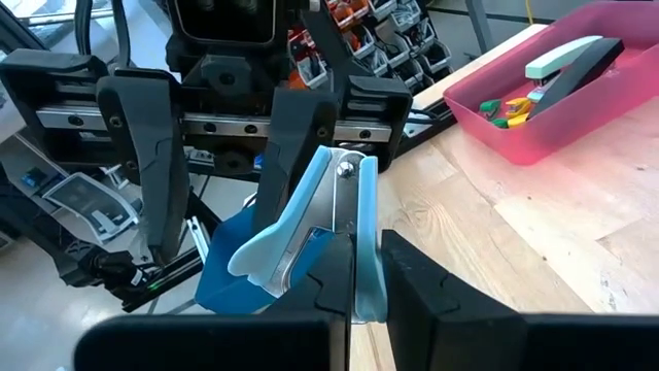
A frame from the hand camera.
1. What distance separates the stapler at (575, 66) from pixel (277, 132)? Measure in millimeters. No need to be exact.
approximately 457 mm
2. Estimate the distance from the camera to the light-blue staple remover at (308, 223). Measure in millimeters. No need to be exact.
approximately 111 mm
3. Give me the depth of pixel (219, 74). Measure in millimeters. No need to be exact.
approximately 160 mm
4. How much farther into the scene does pixel (277, 132) lie than pixel (198, 327)? Measure in millimeters. No need to be exact.
approximately 111 mm
5. camera to the stapler at (575, 66) distance pls
Measure in millimeters. No need to be exact.
approximately 425 mm
6. depth of pixel (189, 37)
Measure in millimeters. No need to be exact.
approximately 158 mm
7. Pixel (391, 355) — depth? Measure in millimeters. No need to be exact.
approximately 333 mm
8. What distance is there between pixel (391, 355) and the light-blue staple remover at (308, 223)? Measure in millimeters. No need to be exact.
approximately 279 mm
